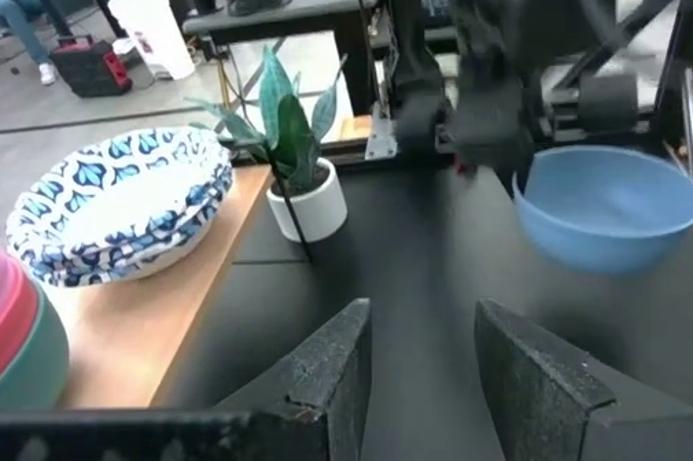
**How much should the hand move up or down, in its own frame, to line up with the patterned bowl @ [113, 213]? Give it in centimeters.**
Down by 6.7 cm

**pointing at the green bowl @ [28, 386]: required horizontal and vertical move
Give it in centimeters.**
Left by 21.7 cm / down by 11.1 cm

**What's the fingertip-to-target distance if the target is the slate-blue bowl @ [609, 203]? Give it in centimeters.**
36.5 cm

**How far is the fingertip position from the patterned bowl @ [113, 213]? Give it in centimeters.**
43.1 cm

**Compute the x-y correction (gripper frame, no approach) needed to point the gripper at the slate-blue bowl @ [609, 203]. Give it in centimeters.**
Right by 19.8 cm / down by 5.2 cm

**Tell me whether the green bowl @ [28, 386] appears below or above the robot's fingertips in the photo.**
Below

